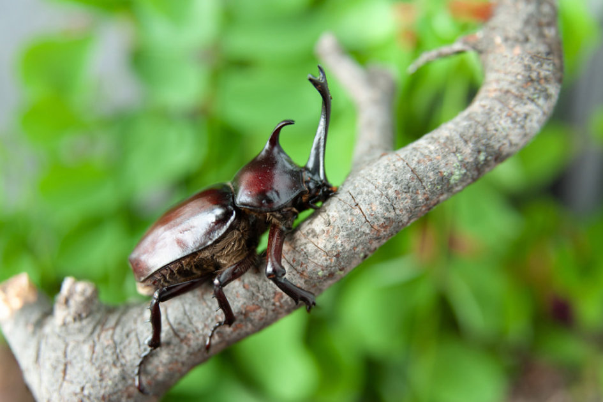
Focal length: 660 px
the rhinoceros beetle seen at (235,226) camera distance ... 5.5 in
